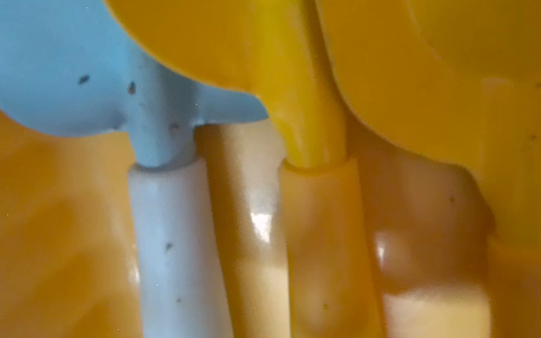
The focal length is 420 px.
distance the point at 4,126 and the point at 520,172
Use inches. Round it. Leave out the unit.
4
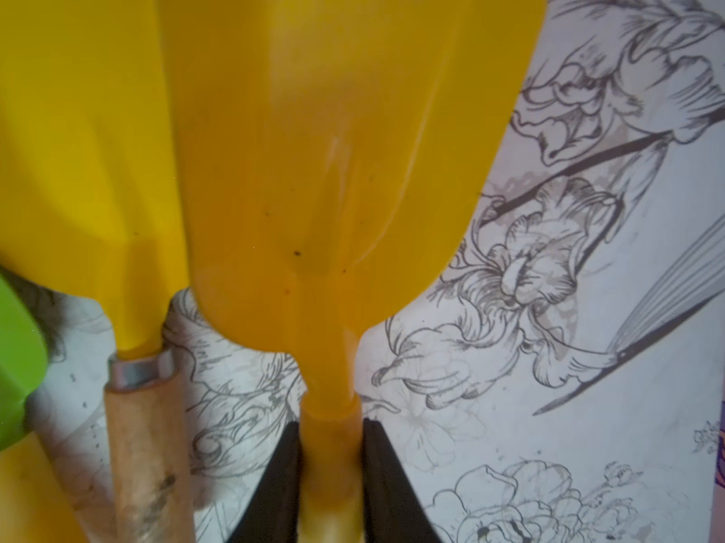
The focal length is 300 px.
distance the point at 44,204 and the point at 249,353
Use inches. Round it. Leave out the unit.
3
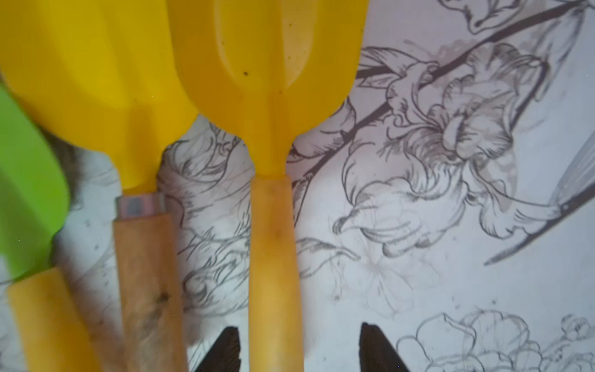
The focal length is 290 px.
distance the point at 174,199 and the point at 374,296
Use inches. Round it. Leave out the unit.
4
